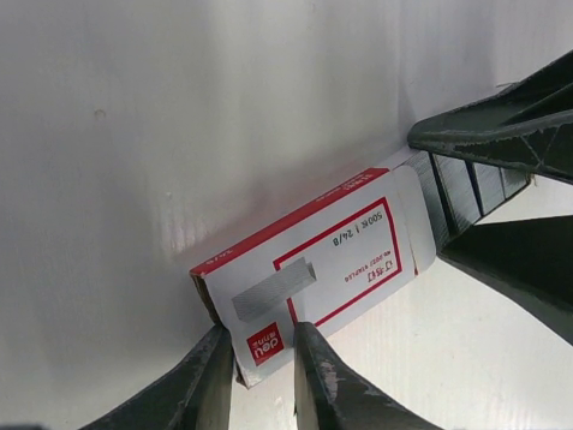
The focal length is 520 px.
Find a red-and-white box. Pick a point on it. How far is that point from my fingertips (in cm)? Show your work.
Where the fingertips would meet: pixel (259, 333), depth ≈ 14.9 cm
Red-and-white box: pixel (330, 260), depth ≈ 14.8 cm
Ahead = object depth − fingertip depth = 14.8 − 14.9 = -0.1 cm
Right of the fingertips ≈ 2.0 cm
Down from the fingertips ≈ -2.1 cm
Distance = √(ahead² + right² + down²) = √((-0.1)² + 2.0² + (-2.1)²) = 2.9 cm
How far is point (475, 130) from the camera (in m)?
0.139
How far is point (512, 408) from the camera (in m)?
0.238
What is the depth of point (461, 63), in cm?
17.1
